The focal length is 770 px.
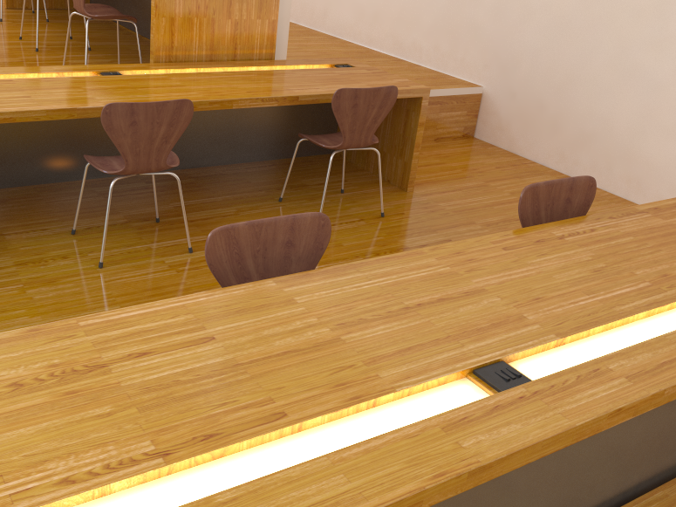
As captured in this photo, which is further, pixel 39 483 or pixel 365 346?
pixel 365 346

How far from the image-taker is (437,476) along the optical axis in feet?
4.40

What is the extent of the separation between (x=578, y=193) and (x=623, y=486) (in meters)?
1.20

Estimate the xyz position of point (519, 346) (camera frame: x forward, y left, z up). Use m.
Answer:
(1.78, -0.41, -0.21)

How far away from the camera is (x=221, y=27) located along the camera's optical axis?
420cm

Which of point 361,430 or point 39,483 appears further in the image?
point 361,430

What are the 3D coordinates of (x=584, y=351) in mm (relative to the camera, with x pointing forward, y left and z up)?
(1843, -573, -227)

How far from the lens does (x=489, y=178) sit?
486 centimetres

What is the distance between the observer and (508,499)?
1521mm

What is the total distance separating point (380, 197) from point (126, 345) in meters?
2.56

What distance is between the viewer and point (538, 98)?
17.1ft

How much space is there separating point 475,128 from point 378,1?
149 centimetres

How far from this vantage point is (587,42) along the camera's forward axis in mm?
4837

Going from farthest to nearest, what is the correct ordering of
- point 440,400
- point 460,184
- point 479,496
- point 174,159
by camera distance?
point 460,184 > point 174,159 > point 440,400 > point 479,496

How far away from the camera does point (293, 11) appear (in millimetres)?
7360

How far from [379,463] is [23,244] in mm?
2419

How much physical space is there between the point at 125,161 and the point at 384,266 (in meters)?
1.45

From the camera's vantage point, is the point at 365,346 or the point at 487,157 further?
the point at 487,157

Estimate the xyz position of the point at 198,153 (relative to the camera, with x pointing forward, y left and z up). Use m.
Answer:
(4.37, 0.80, 0.57)

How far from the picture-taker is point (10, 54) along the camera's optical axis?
4.86 m

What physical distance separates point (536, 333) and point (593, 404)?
0.89 ft

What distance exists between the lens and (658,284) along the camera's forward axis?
86.3 inches

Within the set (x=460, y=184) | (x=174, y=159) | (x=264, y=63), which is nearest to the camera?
(x=174, y=159)
